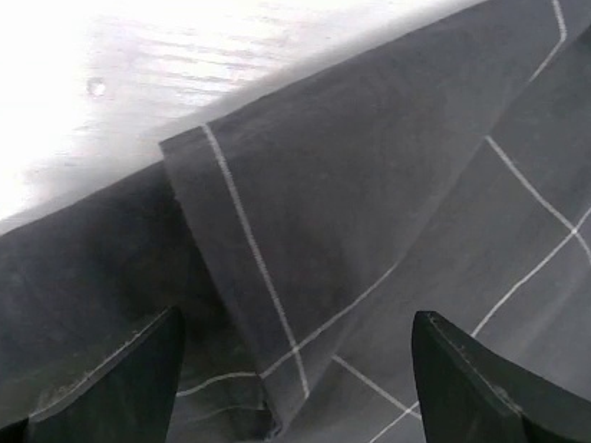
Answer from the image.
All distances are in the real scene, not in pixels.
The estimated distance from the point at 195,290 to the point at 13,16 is 0.081 metres.
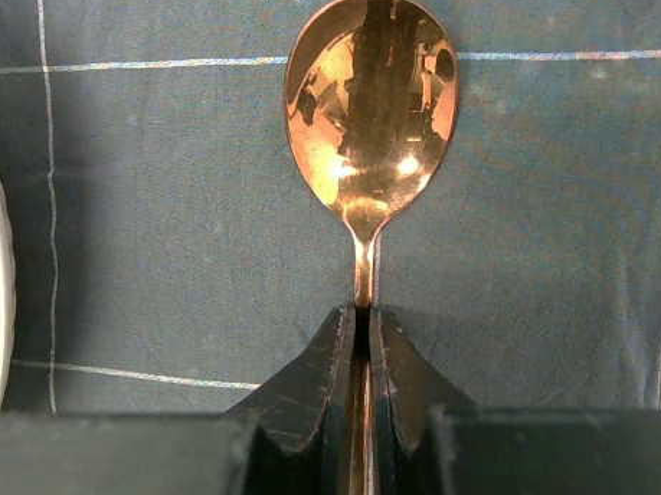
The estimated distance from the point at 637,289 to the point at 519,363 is 0.033 metres.
